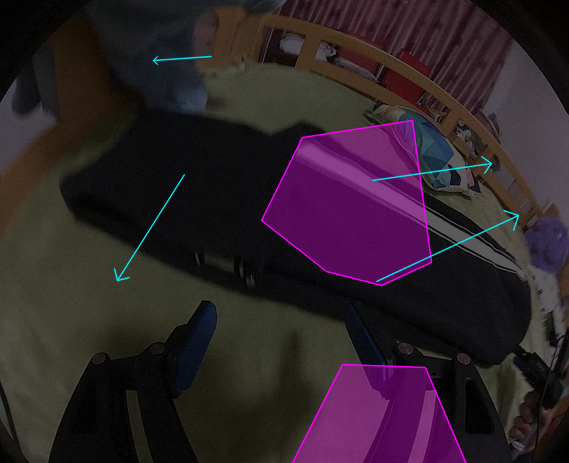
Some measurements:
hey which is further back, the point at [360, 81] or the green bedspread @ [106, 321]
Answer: the point at [360, 81]
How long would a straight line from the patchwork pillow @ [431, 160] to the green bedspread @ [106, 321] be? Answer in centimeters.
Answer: 60.0 cm
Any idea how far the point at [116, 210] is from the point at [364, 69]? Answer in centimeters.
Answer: 179.4 cm
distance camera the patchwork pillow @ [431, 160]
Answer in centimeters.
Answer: 38.5 cm
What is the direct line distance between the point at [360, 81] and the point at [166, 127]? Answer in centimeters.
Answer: 78.2 cm
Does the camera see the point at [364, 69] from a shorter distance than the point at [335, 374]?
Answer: no
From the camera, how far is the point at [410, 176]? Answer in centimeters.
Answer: 40.5 cm
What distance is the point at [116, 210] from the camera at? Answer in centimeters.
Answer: 16.6 cm
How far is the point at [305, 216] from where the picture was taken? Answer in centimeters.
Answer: 23.1 cm
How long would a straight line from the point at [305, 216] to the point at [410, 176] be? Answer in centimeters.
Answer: 33.2 cm
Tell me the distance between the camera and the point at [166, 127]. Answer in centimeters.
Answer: 23.5 cm
